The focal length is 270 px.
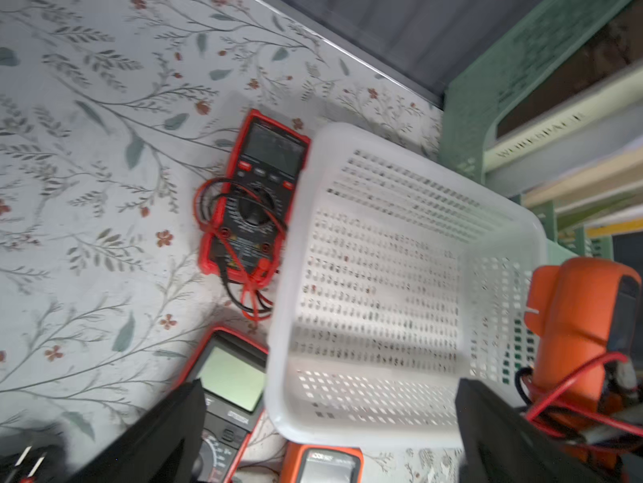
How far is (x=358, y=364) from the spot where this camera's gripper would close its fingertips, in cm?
26.3

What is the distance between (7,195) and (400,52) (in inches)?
20.86

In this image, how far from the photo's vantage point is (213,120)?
32.5 centimetres

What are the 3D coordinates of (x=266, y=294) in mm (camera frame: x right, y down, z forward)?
(-63, 57, 312)

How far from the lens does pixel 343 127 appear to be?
0.264 metres

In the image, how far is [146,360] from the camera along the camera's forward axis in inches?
10.32

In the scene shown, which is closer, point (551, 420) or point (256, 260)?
point (551, 420)

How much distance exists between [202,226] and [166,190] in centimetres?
5.5

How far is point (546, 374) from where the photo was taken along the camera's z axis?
0.554 ft

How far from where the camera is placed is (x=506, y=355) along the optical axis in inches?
13.82

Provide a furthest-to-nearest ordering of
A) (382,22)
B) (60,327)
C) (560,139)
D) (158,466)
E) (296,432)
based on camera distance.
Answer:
(382,22) → (560,139) → (60,327) → (296,432) → (158,466)

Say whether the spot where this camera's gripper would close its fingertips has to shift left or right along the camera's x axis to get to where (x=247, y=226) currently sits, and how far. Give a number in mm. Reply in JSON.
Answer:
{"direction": "left", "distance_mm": 74}

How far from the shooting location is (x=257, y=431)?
0.289 meters

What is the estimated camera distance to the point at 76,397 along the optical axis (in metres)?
0.240

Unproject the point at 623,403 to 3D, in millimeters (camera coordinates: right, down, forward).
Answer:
(182, 91, 158)

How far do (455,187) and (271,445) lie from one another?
34.0 centimetres

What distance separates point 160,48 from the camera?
1.033ft

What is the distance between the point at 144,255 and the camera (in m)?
0.276

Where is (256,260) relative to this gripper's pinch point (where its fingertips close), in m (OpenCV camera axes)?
(-0.064, -0.033, 0.166)

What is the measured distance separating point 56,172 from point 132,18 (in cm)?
18.4

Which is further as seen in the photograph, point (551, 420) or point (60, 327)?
point (60, 327)

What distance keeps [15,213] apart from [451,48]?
0.583m

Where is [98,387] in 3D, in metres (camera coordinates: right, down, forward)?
(-0.200, 0.122, 0.246)

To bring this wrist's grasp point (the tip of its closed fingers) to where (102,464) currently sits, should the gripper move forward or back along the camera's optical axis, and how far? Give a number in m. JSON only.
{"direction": "back", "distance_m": 0.031}

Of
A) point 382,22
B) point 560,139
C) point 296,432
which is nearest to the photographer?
point 296,432

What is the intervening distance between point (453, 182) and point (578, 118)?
143 millimetres
